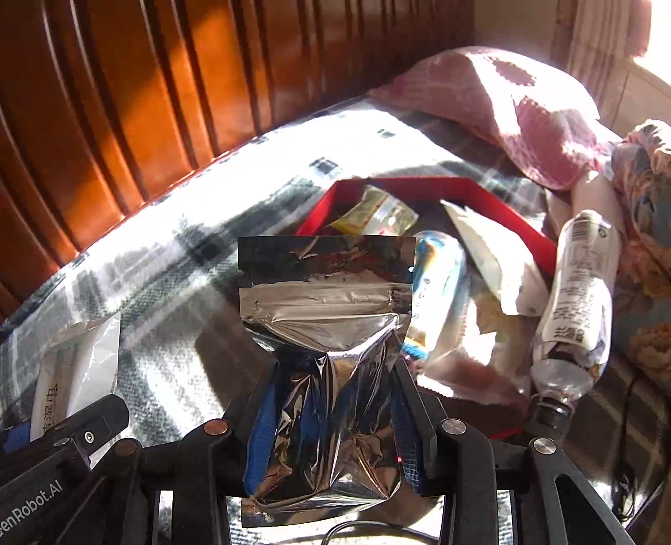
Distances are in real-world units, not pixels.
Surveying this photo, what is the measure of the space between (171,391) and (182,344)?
49 mm

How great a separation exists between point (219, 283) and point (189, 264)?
0.051 m

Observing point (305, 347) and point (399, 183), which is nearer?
point (305, 347)

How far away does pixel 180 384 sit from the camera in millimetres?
226

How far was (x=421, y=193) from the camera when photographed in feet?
1.077

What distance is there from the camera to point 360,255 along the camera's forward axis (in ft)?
0.348

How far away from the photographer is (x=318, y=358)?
0.335 feet

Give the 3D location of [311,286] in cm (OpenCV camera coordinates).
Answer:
(-0.7, 0.1, 10.3)

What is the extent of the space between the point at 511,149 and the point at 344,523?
595 millimetres

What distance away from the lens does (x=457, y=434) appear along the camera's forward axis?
0.203 ft

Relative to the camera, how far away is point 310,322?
103mm

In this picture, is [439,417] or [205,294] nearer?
[439,417]

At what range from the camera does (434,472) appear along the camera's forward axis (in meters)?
0.055

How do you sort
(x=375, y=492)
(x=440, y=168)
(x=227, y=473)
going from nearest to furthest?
(x=227, y=473), (x=375, y=492), (x=440, y=168)

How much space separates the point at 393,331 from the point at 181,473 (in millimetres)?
87

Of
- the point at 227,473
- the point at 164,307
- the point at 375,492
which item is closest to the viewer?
the point at 227,473

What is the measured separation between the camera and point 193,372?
0.766 feet

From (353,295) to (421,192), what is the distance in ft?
0.897

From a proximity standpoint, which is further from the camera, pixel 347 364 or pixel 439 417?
pixel 347 364

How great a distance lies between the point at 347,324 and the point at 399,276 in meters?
0.027

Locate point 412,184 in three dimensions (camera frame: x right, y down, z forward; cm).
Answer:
(9.9, -12.3, 32.1)

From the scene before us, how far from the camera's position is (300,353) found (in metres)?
0.103

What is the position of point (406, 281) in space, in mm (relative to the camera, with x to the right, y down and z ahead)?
(29, -2, 106)
